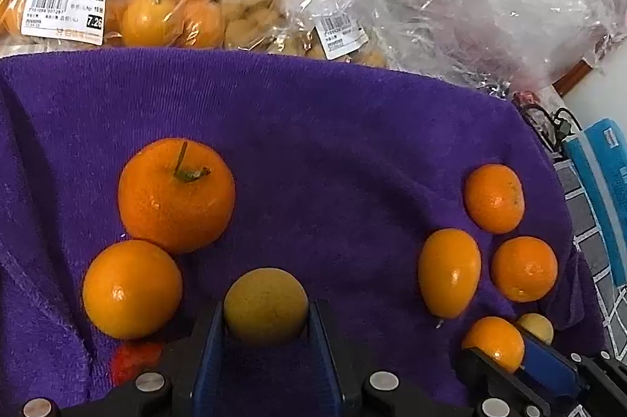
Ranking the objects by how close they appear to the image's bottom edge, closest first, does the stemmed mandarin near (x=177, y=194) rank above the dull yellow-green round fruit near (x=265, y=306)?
no
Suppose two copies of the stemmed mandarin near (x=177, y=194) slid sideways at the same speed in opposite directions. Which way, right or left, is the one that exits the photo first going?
left
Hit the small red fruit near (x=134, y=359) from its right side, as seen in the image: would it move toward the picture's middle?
no
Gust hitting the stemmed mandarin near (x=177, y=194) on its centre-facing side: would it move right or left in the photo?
left
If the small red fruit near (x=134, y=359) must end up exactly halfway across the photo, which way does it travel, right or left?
right
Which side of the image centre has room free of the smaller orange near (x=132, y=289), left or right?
right
